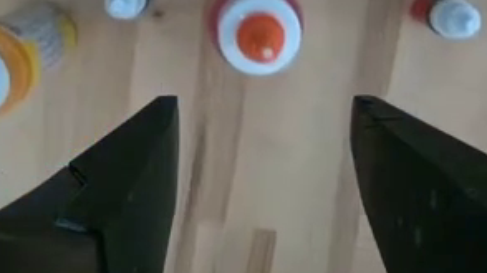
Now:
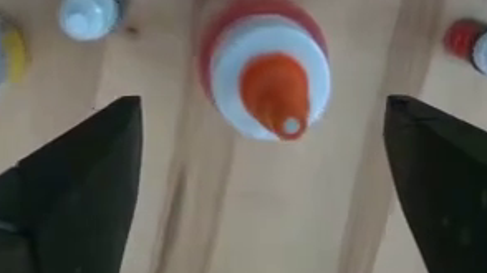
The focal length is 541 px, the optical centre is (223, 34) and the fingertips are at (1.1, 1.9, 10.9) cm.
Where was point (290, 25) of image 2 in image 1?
[279, 5]
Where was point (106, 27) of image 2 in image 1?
[139, 9]
